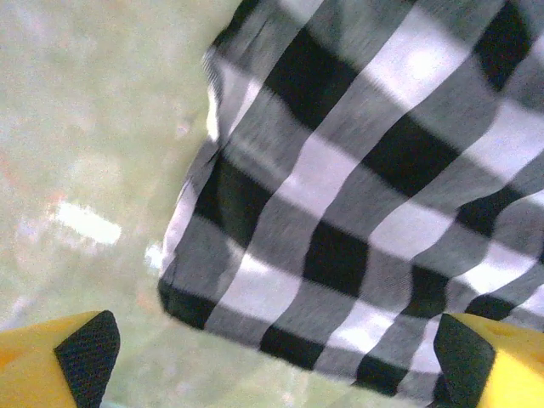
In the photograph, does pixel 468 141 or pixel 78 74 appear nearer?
pixel 78 74

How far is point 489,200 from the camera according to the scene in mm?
209

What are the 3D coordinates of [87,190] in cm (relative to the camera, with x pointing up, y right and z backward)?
(0.7, -9.7, -17.3)

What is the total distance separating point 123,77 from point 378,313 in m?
0.204

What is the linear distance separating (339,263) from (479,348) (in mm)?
131

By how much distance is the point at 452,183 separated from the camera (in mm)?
197

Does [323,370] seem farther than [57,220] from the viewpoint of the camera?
Yes

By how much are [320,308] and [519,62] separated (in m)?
0.185

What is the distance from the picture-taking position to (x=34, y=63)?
15.2cm

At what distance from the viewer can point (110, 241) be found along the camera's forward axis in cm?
18.4

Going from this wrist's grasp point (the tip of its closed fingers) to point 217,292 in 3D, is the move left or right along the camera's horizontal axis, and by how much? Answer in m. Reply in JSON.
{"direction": "left", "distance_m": 0.033}

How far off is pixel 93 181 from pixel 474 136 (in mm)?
208

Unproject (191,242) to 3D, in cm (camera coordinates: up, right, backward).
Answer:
(-2.1, -4.4, -18.4)

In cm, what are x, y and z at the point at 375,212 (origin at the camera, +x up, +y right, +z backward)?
(-0.6, 6.3, -20.5)

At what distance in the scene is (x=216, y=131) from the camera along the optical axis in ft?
0.583

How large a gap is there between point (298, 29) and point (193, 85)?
0.060 m

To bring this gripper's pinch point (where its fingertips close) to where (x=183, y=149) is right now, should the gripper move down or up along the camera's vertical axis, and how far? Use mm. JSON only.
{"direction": "up", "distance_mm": 59}

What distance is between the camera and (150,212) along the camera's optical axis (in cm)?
18.5

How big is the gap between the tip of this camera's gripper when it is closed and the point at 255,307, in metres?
0.111

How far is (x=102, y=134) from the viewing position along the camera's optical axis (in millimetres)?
167

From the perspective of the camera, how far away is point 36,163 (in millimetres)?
164

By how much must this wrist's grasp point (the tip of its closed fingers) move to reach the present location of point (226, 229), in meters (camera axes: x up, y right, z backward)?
(0.015, -0.027, -0.092)

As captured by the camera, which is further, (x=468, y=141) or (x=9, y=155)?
(x=468, y=141)

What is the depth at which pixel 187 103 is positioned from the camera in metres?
0.172

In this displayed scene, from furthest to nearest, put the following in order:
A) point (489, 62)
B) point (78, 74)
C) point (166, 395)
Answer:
point (166, 395)
point (489, 62)
point (78, 74)

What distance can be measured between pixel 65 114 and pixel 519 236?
28.7 centimetres

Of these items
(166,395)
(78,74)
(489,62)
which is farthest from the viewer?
(166,395)
